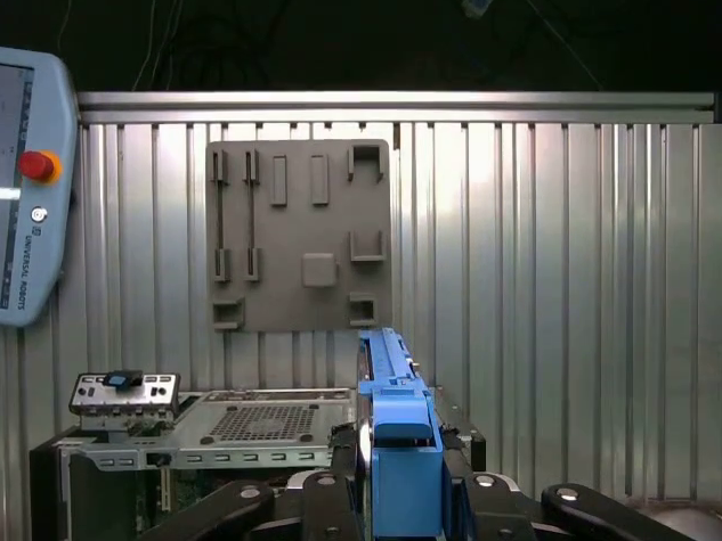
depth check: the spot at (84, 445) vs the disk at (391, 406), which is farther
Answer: The spot at (84, 445).
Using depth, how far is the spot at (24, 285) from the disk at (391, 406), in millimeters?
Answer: Best guess: 502 millimeters.
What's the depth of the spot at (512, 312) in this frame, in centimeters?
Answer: I'd say 53.1 centimeters.
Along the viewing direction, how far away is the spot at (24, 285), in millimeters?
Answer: 478 millimeters, roughly.
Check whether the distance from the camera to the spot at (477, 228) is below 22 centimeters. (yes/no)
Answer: No
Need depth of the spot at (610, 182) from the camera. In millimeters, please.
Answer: The depth is 534 millimeters.
